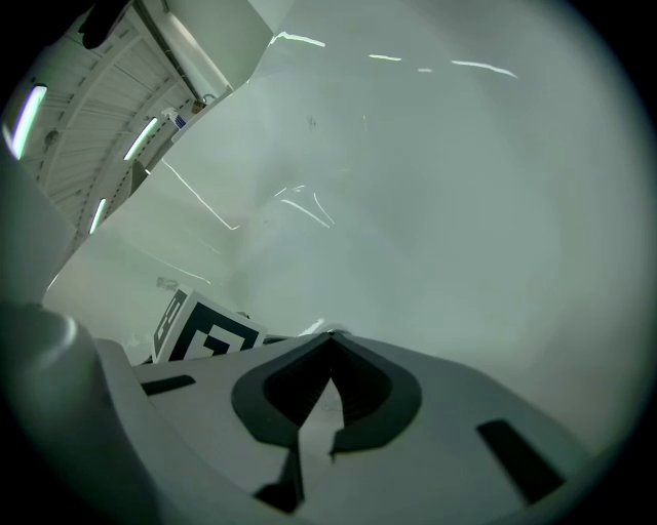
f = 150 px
which nearer the spot at pixel x=372, y=270 or the spot at pixel x=333, y=279 = spot at pixel x=372, y=270
the spot at pixel x=270, y=254 depth (m) = 0.44
camera-to-spot at pixel x=390, y=191 distance (m) = 0.21
the spot at pixel x=379, y=330 → the spot at pixel x=243, y=139 length (m) = 0.85
d(the spot at pixel x=333, y=279, the spot at pixel x=315, y=135) (m) = 0.31
depth to the spot at pixel x=243, y=139 (m) = 0.54
